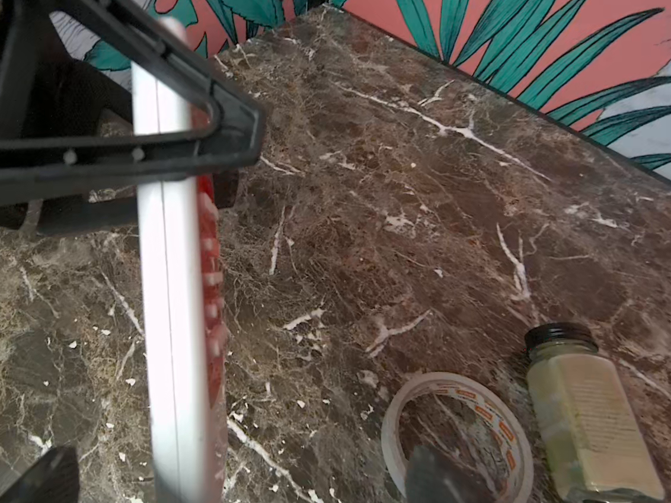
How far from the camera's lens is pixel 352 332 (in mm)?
366

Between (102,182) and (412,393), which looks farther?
(412,393)

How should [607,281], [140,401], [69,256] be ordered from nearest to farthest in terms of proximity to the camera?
[140,401], [69,256], [607,281]

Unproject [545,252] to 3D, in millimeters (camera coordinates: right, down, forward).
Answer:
(188, 0, 435)

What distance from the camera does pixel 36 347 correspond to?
0.32 meters

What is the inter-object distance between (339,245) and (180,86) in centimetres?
32.7

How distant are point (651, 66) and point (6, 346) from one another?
0.70m

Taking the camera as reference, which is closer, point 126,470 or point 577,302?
point 126,470

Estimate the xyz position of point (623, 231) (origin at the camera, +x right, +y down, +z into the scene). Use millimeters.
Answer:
(262, -19, 457)

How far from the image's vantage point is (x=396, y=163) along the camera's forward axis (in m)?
0.49

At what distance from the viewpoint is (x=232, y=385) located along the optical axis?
0.33 meters

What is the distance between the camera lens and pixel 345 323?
36.9 cm

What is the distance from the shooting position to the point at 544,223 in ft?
1.49

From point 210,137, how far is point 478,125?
19.50 inches

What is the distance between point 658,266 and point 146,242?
0.47 m

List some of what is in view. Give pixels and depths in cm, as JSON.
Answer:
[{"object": "remote control", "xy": [172, 303], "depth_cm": 9.8}]

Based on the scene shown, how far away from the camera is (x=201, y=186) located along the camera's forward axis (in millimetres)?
107

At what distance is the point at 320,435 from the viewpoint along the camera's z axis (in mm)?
315
